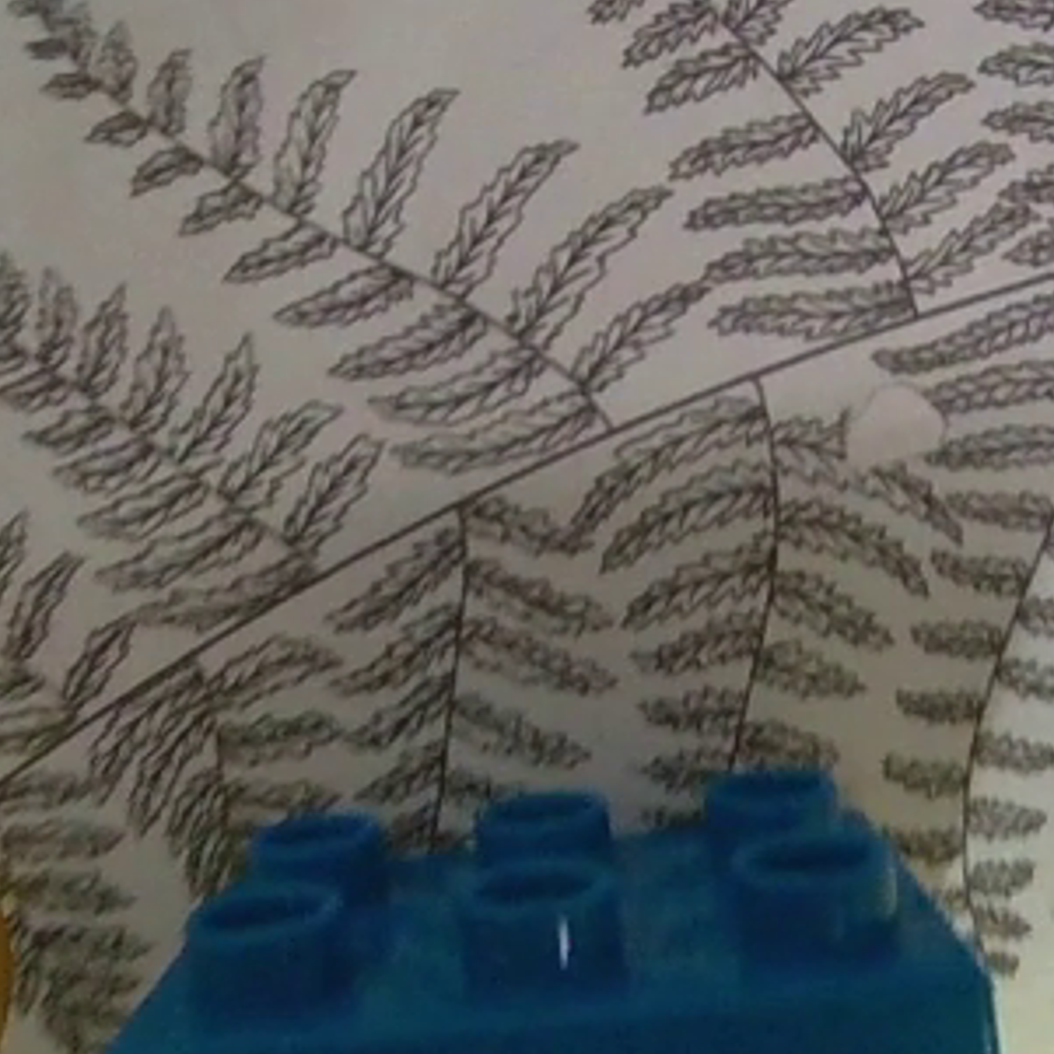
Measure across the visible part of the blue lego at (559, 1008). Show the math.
True size ≈ 4.6 cm
Opposite edges: (138, 1008), (989, 1008)
Apparent size = 989 - 138 = 851 px
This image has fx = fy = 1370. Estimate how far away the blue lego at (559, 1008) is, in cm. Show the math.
Distance from the camera = focal length · true size / apparent size = 1370 · 4.6 / 851 = 7.4 cm
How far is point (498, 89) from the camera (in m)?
0.104
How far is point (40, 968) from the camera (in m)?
0.104
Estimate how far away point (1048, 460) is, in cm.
10.3
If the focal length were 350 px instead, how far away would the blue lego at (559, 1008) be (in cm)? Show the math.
Distance from the camera = focal length · true size / apparent size = 350 · 4.6 / 851 = 1.9 cm
